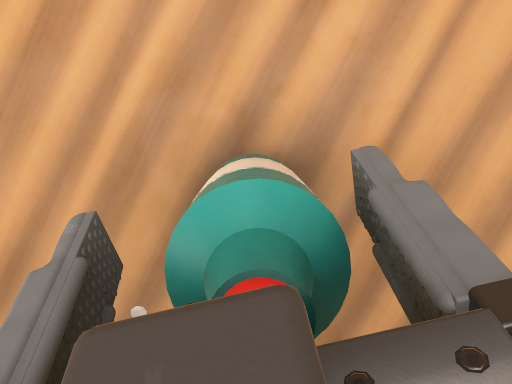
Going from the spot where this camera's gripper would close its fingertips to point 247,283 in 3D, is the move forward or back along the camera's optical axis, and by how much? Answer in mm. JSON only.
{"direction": "back", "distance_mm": 64}

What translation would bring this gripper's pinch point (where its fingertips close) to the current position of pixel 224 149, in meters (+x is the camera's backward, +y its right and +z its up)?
(-0.093, -0.010, 0.033)

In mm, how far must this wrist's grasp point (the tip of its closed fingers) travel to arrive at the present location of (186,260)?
36

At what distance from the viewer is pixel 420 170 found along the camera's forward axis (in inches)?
10.02

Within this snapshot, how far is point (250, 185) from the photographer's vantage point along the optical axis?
0.417ft

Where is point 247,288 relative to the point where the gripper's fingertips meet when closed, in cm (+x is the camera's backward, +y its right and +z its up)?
(6.6, 0.8, -1.4)

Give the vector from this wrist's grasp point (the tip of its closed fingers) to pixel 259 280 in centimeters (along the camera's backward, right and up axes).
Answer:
(6.4, 1.0, -1.3)

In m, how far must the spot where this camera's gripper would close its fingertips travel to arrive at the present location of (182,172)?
0.103

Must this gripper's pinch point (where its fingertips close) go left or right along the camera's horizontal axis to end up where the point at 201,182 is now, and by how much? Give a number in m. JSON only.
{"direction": "left", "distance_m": 0.024}

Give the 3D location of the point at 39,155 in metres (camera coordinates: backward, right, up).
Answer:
(-0.250, -0.131, 0.022)

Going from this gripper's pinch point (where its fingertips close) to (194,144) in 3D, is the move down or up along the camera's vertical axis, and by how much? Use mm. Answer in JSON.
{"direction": "up", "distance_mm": 36}

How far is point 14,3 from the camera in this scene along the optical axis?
0.236 meters

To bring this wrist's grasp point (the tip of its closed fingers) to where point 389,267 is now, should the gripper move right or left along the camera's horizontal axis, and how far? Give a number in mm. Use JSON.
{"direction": "right", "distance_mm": 51}

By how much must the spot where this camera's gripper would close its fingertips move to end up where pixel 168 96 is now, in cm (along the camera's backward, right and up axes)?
(-8.8, -4.3, 6.4)

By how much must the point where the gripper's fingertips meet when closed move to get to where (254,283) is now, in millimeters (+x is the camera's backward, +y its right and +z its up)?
(65, 9, -14)

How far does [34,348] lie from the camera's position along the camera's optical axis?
0.099m

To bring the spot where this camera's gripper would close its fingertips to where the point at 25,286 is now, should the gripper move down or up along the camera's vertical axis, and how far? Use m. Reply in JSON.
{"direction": "down", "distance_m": 0.020}
